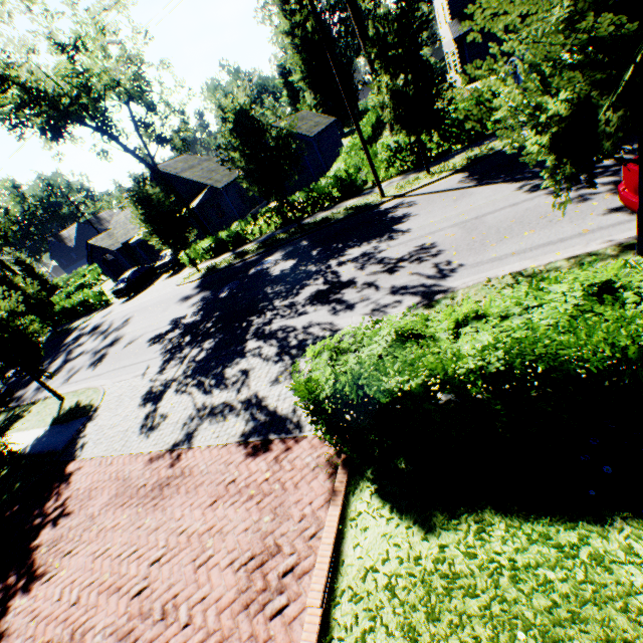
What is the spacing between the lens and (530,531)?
3.34 m

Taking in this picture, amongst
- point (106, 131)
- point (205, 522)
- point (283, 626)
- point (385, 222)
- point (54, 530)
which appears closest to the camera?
point (283, 626)

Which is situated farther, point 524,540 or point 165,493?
point 165,493

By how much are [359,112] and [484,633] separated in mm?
63265

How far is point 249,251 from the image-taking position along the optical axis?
64.3 feet

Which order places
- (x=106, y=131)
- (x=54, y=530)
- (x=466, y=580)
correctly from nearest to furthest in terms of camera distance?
1. (x=466, y=580)
2. (x=54, y=530)
3. (x=106, y=131)

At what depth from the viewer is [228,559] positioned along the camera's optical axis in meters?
4.61

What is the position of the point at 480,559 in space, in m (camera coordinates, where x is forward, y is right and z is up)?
(3.30, 1.63, -2.44)

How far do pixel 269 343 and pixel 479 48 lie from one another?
29.8 meters

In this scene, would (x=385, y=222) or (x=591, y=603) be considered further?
(x=385, y=222)

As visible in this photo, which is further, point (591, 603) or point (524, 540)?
point (524, 540)

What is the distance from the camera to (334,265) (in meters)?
12.0

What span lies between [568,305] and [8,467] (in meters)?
15.9

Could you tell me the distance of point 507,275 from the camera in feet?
22.5

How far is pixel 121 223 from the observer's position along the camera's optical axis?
37750mm

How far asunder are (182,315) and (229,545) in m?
12.8

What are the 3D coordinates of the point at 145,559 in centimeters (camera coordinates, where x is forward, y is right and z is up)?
(525, -288, -388)

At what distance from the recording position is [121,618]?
454 cm

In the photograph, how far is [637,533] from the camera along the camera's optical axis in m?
2.94

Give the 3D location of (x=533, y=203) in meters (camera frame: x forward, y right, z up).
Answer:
(8.91, 5.89, 3.27)

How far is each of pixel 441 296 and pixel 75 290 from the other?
51564 millimetres

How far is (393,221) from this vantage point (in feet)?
41.9

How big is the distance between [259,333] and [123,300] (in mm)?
22249
